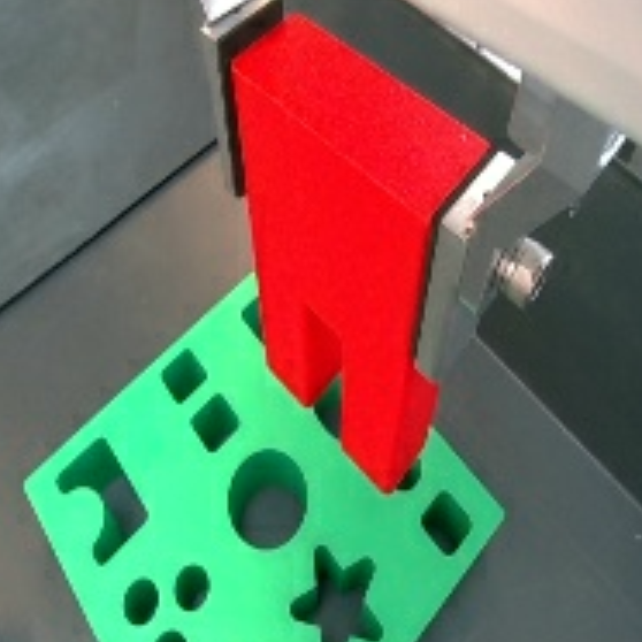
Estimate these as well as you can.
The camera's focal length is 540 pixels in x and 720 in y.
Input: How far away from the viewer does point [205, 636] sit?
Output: Maybe 12.5 in.
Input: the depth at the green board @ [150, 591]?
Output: Roughly 13.6 in from the viewpoint.
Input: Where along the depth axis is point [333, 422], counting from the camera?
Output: 17.0 in from the camera.
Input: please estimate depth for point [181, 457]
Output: Somewhere near 14.4 in.
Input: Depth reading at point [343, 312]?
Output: Point [343, 312] sits about 5.8 in away.
